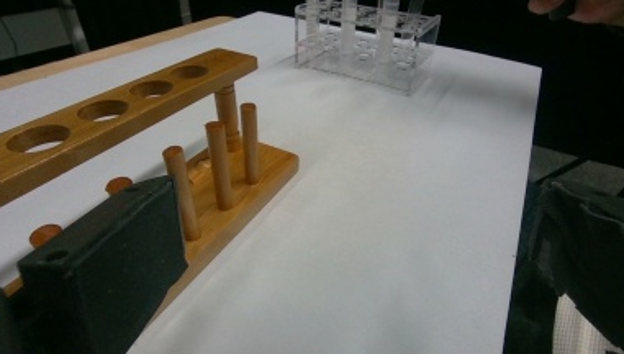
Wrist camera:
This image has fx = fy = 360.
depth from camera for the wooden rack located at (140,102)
Somewhere near 18.2 centimetres.
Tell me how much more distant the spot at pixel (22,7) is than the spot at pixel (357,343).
That's about 130.0 centimetres.
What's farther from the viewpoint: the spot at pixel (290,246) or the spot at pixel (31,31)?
I think the spot at pixel (31,31).
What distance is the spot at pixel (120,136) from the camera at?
16.7 centimetres.
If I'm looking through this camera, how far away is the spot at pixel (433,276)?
20.5 centimetres.
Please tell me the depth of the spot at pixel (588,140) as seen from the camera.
Maybe 119.1 centimetres.
